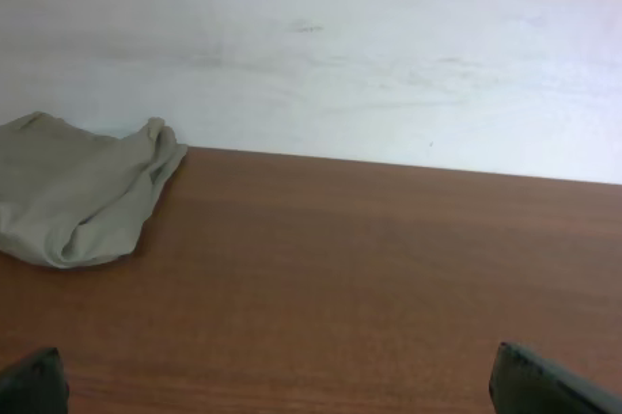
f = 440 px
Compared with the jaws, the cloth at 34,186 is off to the left.
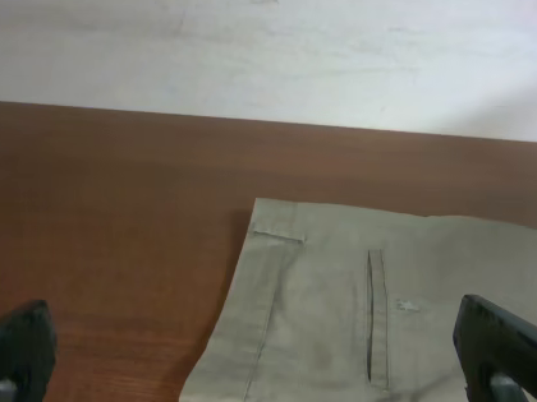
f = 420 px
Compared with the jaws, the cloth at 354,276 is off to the right.
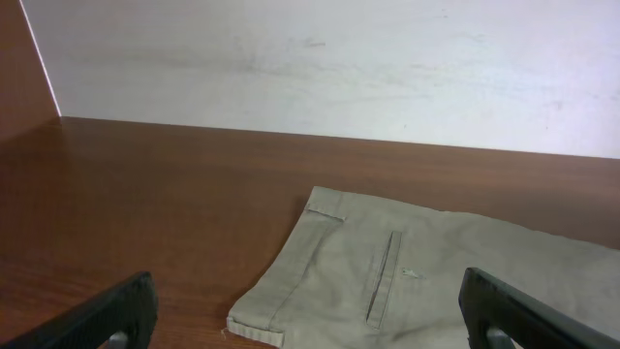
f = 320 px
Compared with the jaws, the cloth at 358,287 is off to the right.
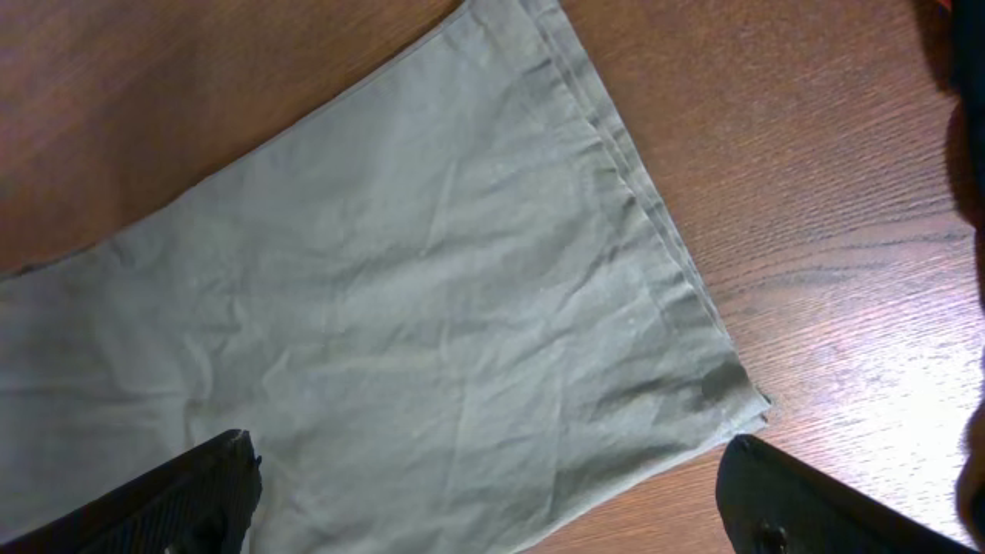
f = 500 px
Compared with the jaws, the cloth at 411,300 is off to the left.
